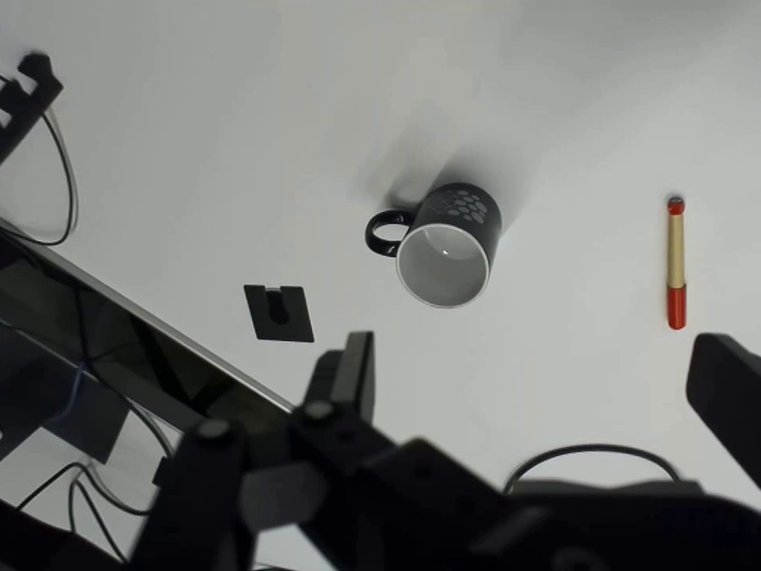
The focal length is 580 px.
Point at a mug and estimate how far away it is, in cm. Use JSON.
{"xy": [444, 252], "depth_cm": 58.7}
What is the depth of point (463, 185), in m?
0.558
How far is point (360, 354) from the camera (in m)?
0.140
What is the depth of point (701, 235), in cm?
53.3
